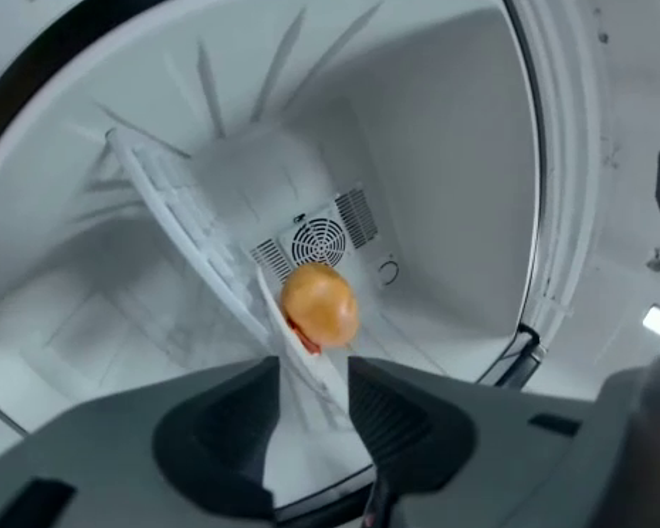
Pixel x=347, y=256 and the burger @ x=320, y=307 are 17 cm apart.
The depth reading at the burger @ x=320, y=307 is 16 cm.
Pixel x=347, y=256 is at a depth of 33 cm.
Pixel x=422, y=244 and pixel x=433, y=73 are 23 cm apart.
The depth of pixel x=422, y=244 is 31 cm.
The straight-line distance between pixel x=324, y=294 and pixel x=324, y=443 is 23 cm.
